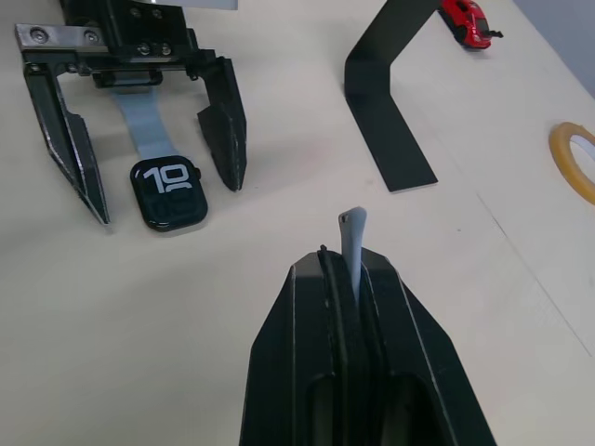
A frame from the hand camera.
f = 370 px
distance camera point (294,319)
(Unit: centimetres) -> Approx. 6.6cm
Any idea how far point (204,72) is from point (294,319)? (Unit: centimetres) -> Approx. 19.7cm
depth from camera for point (204,72)
(Unit: centimetres) -> Approx. 22.1cm
Is point (400,172) or point (188,214) the nearer one? -> Point (188,214)
Judging from the image, how far is point (464,168) from point (321,63)? (Unit: centimetres) -> Approx. 16.2cm
Point (446,18) is further than point (321,63) by how much? (Unit: centimetres) -> Approx. 13.0cm
Estimate the camera's range to point (464,168). (Unit: centimetres) -> Approx. 33.9cm
